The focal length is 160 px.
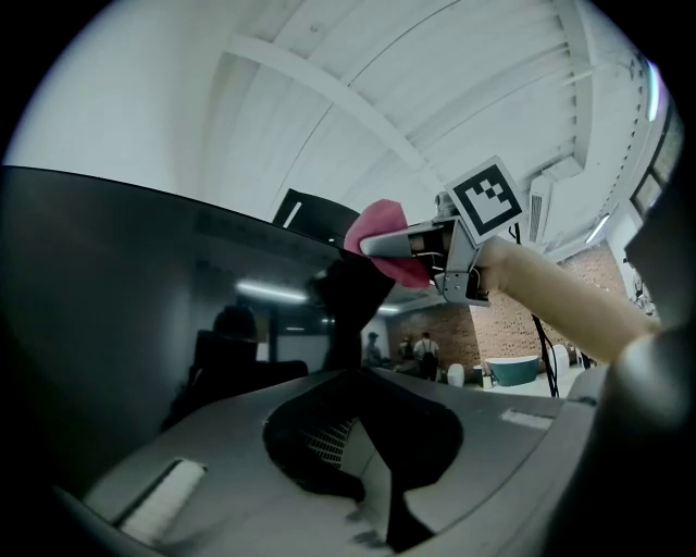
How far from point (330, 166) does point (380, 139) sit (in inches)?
17.91

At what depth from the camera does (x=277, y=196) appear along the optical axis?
4.669 feet

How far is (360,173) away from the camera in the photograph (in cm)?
128.6

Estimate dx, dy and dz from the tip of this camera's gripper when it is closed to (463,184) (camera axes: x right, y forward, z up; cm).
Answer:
(9.4, 0.9, 13.9)

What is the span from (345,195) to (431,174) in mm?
828

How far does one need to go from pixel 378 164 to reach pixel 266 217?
1274 millimetres

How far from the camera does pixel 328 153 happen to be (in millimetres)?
1099

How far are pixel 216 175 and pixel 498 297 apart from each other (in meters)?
5.659

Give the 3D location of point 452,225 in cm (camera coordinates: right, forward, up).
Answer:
(10.0, 14.2, 5.3)

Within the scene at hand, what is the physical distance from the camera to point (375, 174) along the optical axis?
4.281ft

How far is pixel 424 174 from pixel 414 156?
225 mm

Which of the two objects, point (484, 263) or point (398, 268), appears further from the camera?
point (398, 268)

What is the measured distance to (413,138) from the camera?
3.212 feet

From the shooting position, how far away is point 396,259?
215mm

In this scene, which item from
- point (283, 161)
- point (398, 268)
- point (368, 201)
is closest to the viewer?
point (398, 268)

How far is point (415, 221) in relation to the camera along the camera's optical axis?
1906 mm

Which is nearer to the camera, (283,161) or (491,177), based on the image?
(491,177)

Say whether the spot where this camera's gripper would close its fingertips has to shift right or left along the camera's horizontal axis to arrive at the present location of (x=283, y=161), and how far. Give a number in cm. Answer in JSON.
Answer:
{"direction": "left", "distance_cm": 54.9}

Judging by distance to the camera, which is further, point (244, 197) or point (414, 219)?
point (414, 219)

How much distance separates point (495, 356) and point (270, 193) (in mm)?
5499

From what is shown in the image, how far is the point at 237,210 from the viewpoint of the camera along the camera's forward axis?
58.34 inches

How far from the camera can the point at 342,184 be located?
1.384m

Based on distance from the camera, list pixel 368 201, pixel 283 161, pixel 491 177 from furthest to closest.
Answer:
pixel 368 201 → pixel 283 161 → pixel 491 177

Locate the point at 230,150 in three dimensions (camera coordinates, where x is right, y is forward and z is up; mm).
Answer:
(-932, 906, 1000)

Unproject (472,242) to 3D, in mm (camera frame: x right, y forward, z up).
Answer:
(116, 134, 36)

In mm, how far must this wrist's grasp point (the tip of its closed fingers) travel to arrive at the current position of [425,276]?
146
